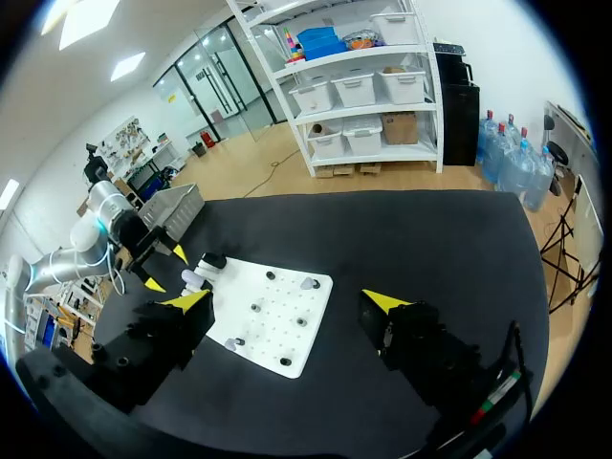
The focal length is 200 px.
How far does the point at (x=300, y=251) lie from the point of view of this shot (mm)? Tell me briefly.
The range from the camera to the point at (x=300, y=251) is 349 millimetres.

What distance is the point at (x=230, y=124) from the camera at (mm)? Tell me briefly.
The distance from the camera to the point at (x=230, y=124) is 3830 millimetres.

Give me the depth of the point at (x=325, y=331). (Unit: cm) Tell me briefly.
Seen from the camera, the point at (x=325, y=331) lies at a depth of 24.0 centimetres.

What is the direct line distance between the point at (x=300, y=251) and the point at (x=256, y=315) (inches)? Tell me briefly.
The Euclidean distance from the point at (x=300, y=251) to the point at (x=256, y=315) measures 5.2 inches.

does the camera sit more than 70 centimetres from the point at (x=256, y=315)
Nope

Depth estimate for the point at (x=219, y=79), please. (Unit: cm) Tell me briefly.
The estimated depth of the point at (x=219, y=79) from the camera is 298.8 centimetres.

